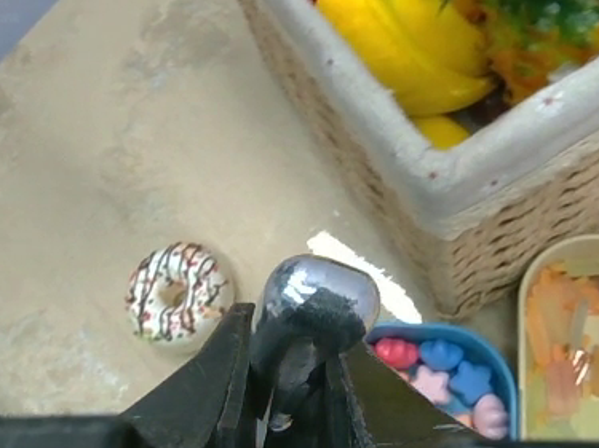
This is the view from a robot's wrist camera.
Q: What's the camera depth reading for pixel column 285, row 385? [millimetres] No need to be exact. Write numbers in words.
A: one hundred six millimetres
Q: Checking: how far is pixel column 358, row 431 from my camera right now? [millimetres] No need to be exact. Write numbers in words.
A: eighty-five millimetres
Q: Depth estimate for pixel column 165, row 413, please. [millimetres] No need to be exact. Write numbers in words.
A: eighty-four millimetres
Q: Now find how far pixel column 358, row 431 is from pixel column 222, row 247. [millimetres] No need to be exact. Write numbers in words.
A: three hundred forty-six millimetres
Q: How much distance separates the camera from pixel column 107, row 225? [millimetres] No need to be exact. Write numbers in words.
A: four hundred fifty-eight millimetres
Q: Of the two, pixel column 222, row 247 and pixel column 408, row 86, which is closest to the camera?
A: pixel column 408, row 86
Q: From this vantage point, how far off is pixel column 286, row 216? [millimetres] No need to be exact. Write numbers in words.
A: four hundred twenty-two millimetres
